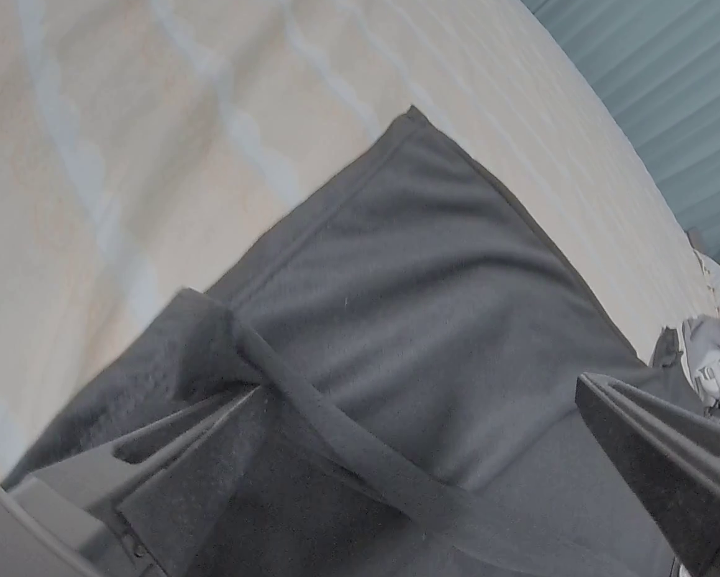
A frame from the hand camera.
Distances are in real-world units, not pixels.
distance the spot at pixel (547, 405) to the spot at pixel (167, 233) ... 22.4 centimetres
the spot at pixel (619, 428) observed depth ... 6.4 centimetres
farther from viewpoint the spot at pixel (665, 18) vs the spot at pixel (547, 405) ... the spot at pixel (665, 18)
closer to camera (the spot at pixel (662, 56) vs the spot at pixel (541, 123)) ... the spot at pixel (541, 123)
